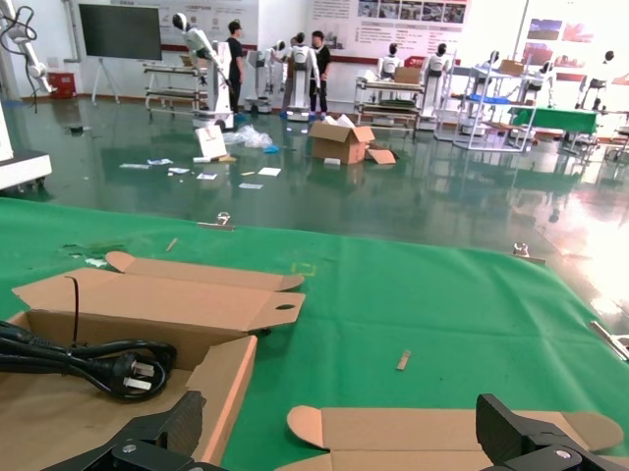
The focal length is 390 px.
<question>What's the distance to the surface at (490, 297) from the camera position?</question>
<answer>58.2 cm</answer>
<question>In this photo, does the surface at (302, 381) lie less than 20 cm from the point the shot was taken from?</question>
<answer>no</answer>
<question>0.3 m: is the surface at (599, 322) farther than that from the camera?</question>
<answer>yes</answer>
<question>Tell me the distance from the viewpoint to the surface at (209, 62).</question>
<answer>452.0 cm</answer>
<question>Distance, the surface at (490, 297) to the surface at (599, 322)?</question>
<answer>14.8 cm</answer>
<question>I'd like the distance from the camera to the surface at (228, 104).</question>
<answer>475.5 cm</answer>
